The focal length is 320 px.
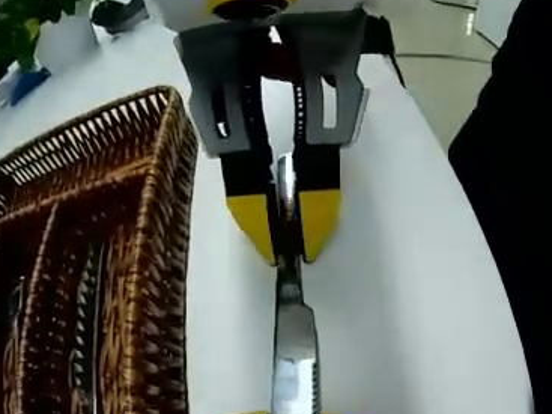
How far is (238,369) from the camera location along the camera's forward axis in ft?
0.485

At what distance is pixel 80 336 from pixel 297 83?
194 mm

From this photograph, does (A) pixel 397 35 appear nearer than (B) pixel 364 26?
No

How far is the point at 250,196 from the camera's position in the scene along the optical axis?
159 mm

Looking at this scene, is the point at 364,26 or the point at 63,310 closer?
the point at 364,26

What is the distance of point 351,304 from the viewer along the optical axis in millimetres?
160

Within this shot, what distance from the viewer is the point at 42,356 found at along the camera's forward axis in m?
0.133

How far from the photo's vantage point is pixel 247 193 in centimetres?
15.9

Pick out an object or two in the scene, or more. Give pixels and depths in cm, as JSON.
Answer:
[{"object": "wicker basket", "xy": [54, 306], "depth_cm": 15.7}, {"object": "white table", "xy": [429, 306], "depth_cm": 15.2}]

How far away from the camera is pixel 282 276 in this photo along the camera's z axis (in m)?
0.169

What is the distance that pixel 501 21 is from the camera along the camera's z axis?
164.0 cm

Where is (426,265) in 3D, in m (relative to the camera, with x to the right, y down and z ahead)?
(0.087, 0.032, 0.167)

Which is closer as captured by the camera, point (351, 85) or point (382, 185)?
point (351, 85)

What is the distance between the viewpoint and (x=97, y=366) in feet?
0.497

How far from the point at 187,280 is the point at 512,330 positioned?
196 millimetres

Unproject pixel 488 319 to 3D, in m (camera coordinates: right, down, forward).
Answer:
(0.119, 0.059, 0.140)

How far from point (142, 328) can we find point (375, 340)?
0.374ft

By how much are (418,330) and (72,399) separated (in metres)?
0.209
